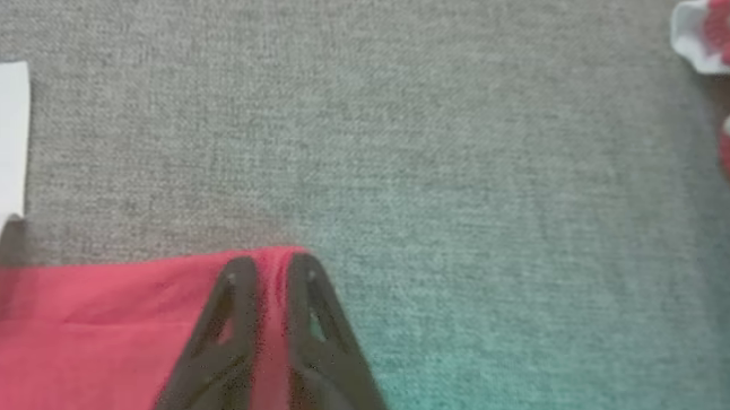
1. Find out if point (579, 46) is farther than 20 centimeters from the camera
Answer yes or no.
No
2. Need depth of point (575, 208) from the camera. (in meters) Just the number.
0.122
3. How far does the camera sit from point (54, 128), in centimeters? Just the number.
10.3
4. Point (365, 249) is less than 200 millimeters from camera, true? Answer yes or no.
Yes
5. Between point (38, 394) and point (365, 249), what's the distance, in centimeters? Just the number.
6.4
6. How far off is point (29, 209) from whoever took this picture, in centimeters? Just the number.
9.6
